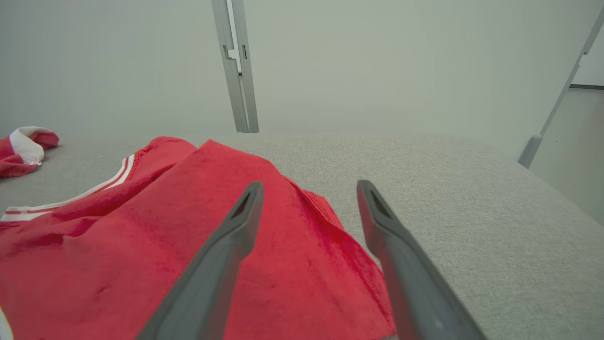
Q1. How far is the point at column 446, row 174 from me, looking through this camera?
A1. approx. 0.329 meters

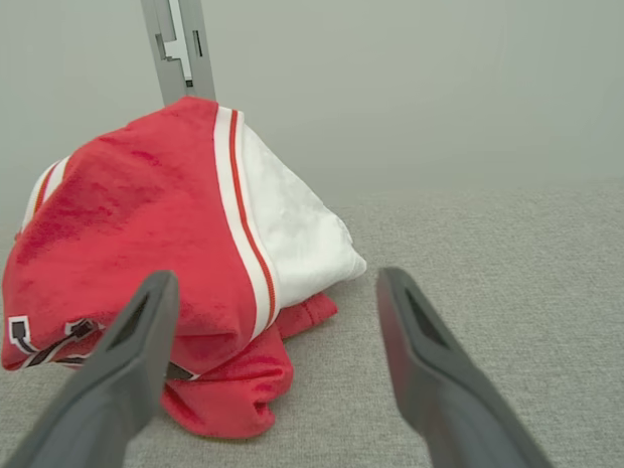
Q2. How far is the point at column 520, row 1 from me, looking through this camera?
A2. approx. 0.674 meters

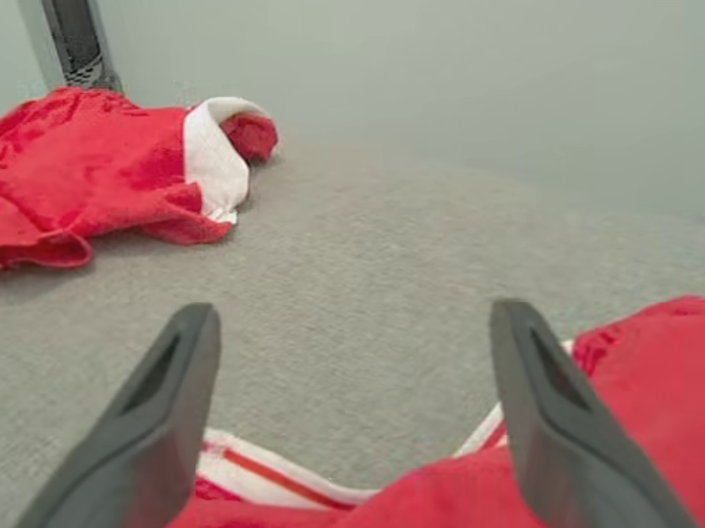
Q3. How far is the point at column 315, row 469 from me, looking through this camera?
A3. approx. 0.243 meters

